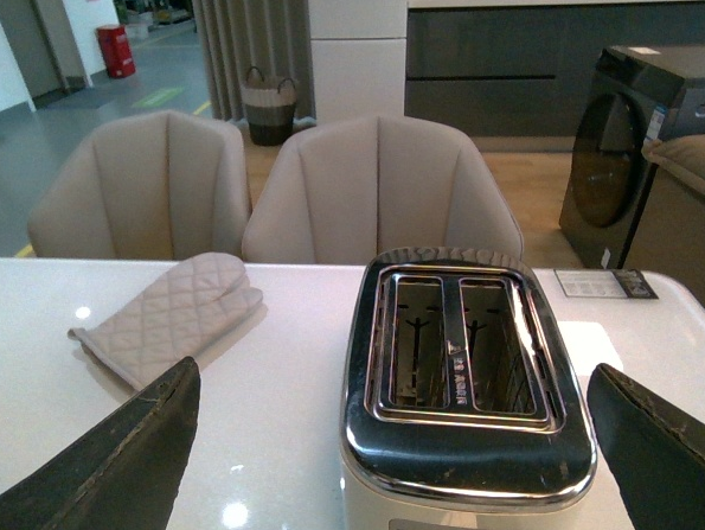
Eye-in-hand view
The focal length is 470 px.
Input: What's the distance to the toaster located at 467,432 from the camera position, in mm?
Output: about 268 mm
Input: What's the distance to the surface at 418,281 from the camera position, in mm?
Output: about 407 mm
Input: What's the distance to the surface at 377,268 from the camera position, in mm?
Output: about 420 mm
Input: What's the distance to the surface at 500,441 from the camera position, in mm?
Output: about 262 mm
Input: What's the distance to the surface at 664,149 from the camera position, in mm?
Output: about 1477 mm
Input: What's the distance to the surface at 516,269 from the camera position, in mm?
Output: about 405 mm
